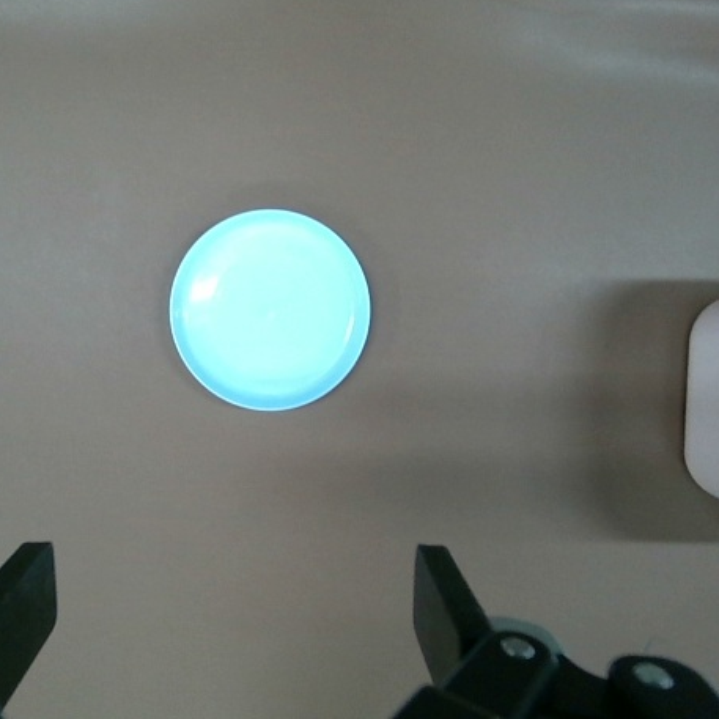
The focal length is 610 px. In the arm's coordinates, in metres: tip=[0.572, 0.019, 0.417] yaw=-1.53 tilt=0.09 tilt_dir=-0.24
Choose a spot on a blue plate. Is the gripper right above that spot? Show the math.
Blue plate: pixel (269, 309)
Going straight down, the gripper lands at: (251, 414)
Error right in the picture ≈ 0.019 m
Error up in the picture ≈ 0.099 m
Picture right, in the arm's axes = (cos(yaw), sin(yaw)) = (cos(-1.53), sin(-1.53)) = (0.041, -0.999)
Picture up, in the arm's axes = (-sin(yaw), cos(yaw)) = (0.999, 0.041)
Move = error right * picture right + error up * picture up = 0.019 * (0.041, -0.999) + 0.099 * (0.999, 0.041) = (0.100, -0.015) m
Goal = tip + move = (0.572, 0.019) + (0.100, -0.015) = (0.672, 0.004) m
Length of the move = sqrt(0.100^2 + (-0.015)^2) = 0.101 m
Lined up (within 0.02 m)? 0.101 >= 0.02, so no
